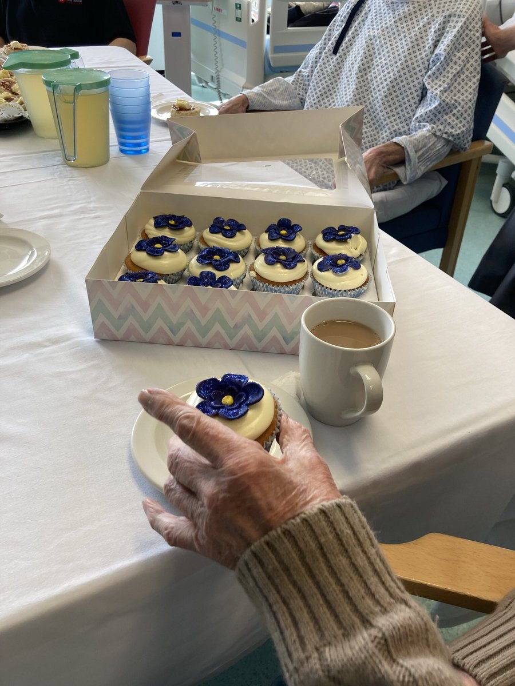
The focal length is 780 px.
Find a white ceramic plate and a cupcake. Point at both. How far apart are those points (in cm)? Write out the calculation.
White ceramic plate: pixel (161, 434), depth ~ 69.2 cm
Cupcake: pixel (240, 406), depth ~ 66.1 cm
Offset across the image ~ 7.6 cm
Depth offset = 69.2 - 66.1 = 3.1 cm
Straight-line distance = sqrt(offset across the image**2 + depth offset**2) = sqrt(7.6**2 + 3.1**2) = 8.2 cm
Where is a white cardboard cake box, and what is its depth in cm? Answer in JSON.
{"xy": [256, 203], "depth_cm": 96.5}
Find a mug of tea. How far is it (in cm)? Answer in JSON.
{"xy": [344, 358], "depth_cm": 67.3}
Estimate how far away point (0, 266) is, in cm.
90.1
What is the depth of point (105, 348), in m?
0.801
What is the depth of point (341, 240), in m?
0.920
